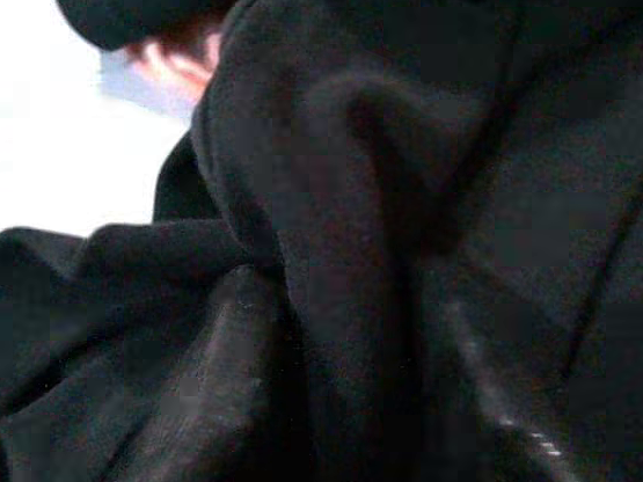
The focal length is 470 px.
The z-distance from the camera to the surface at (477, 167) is 95 mm.
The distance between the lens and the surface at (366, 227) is 71 mm.
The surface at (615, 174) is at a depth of 89 mm.
